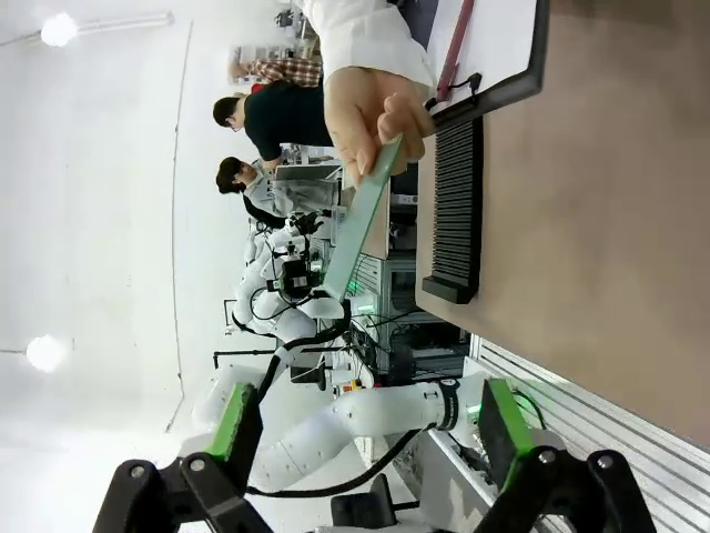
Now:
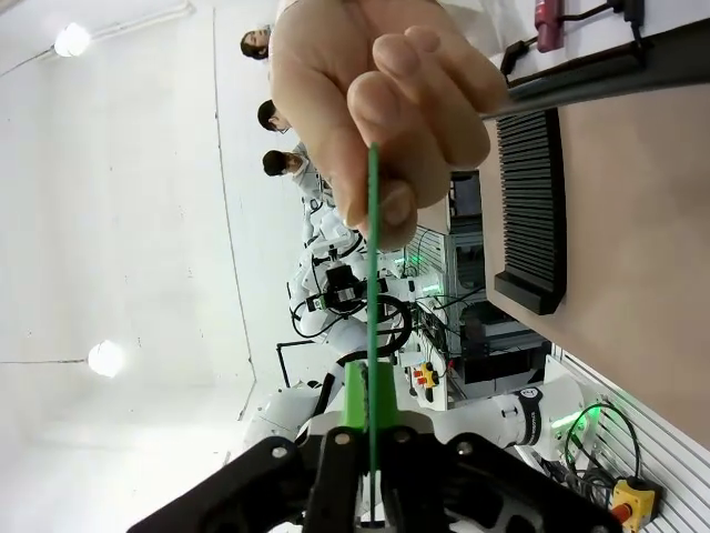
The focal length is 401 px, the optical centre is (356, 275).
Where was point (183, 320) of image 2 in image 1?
[119, 327]
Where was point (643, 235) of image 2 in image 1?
[536, 236]
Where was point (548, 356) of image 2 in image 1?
[466, 358]
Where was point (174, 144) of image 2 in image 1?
[132, 151]
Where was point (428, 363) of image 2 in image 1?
[357, 380]
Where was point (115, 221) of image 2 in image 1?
[65, 219]
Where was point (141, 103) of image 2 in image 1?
[107, 106]
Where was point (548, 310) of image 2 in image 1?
[464, 300]
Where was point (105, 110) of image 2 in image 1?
[72, 107]
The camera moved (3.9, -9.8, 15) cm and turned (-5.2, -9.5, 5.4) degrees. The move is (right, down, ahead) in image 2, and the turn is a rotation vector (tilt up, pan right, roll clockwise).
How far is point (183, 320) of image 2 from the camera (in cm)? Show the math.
In image 1: (119, 327)
Lens distortion: too large to triangulate
Depth by eye ≈ 507.1 cm
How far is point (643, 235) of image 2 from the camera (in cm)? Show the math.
In image 1: (536, 236)
Lens distortion: too large to triangulate
Depth by eye ≈ 37.7 cm
